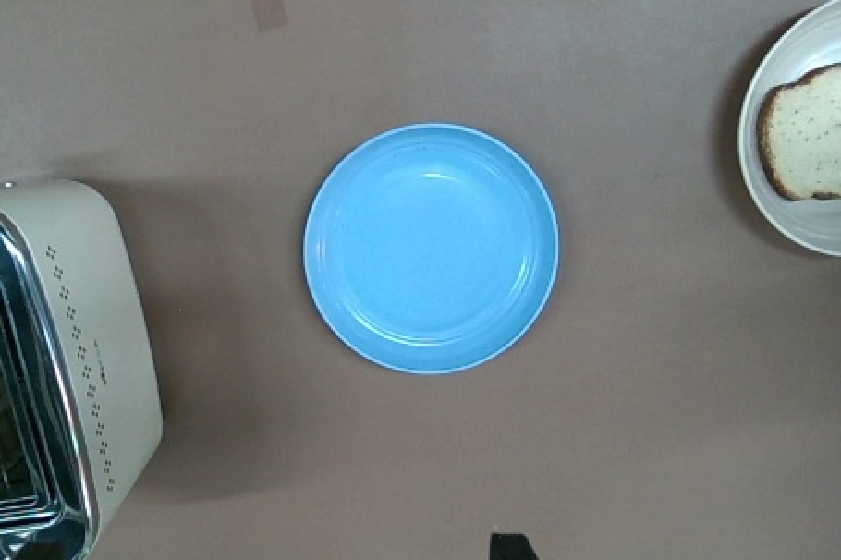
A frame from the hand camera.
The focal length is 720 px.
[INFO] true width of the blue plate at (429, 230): 19.9cm
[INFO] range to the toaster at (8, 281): 41.3cm
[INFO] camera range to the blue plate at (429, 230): 57.5cm
